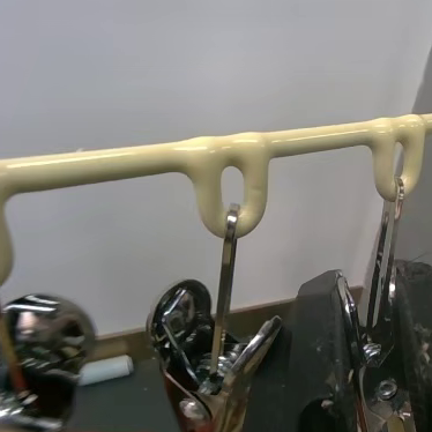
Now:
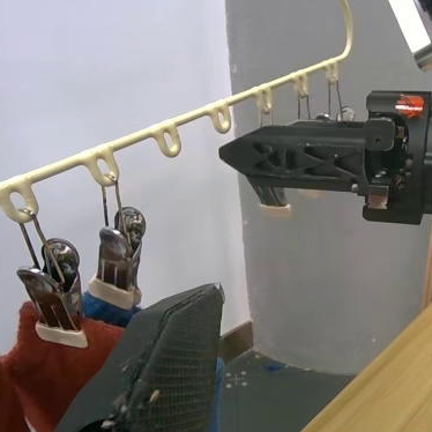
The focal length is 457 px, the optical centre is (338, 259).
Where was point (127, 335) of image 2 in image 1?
on the gripper
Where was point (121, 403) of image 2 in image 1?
on the gripper
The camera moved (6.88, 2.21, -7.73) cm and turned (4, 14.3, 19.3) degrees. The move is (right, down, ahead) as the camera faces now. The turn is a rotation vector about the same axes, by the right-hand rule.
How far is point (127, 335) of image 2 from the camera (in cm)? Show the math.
In image 1: it moves with the camera, so can't triangulate
Estimated depth ≈ 7.8 cm
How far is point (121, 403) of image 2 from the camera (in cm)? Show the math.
In image 1: it moves with the camera, so can't triangulate
Estimated depth ≈ 6.3 cm
